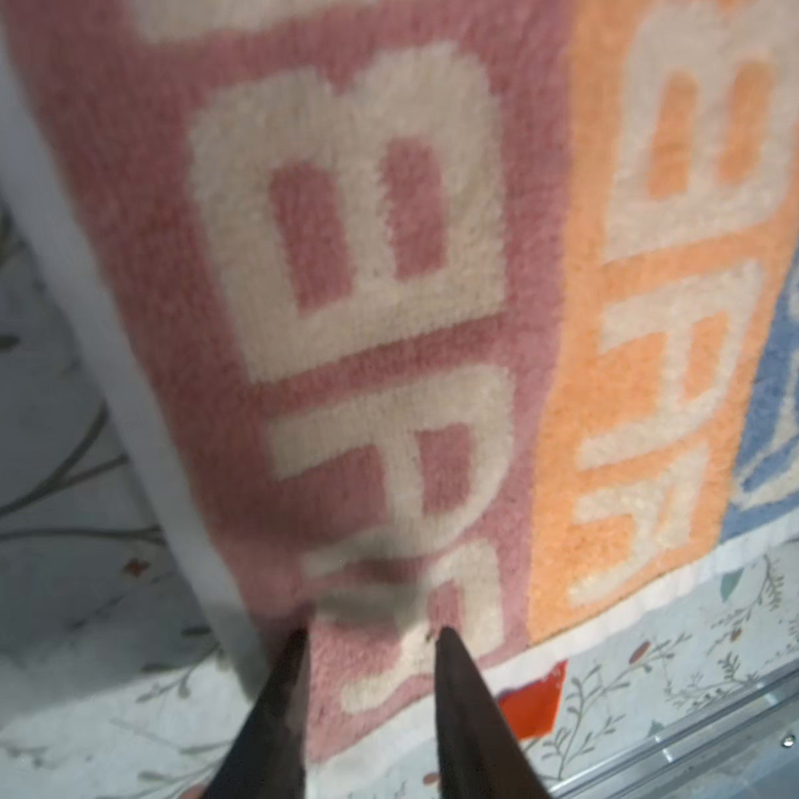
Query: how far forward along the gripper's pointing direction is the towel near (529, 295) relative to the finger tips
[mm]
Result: It's 9 mm.
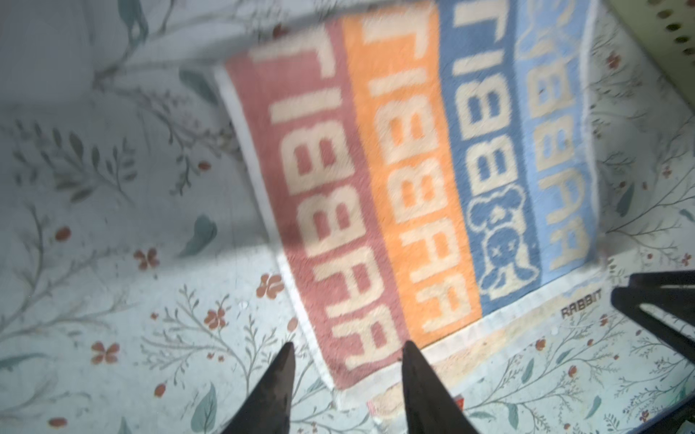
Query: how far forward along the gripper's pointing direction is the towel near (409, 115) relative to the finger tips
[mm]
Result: It's 108 mm.
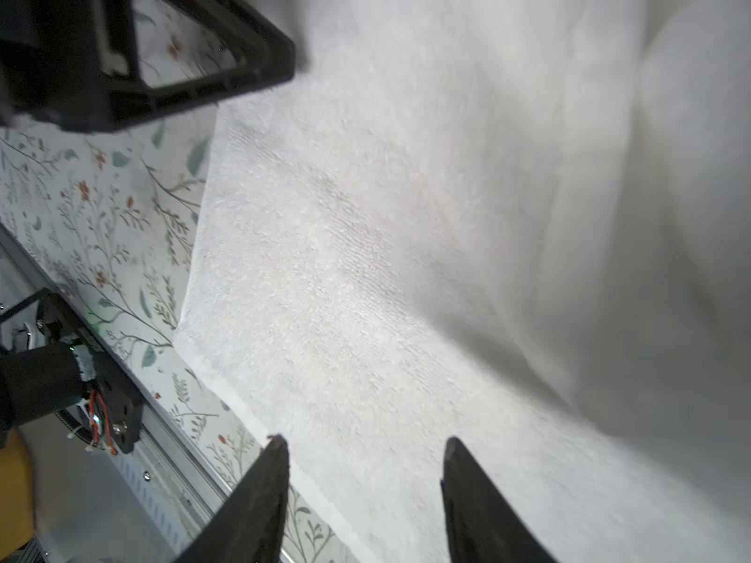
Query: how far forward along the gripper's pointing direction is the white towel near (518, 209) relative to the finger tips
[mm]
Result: It's 52 mm.
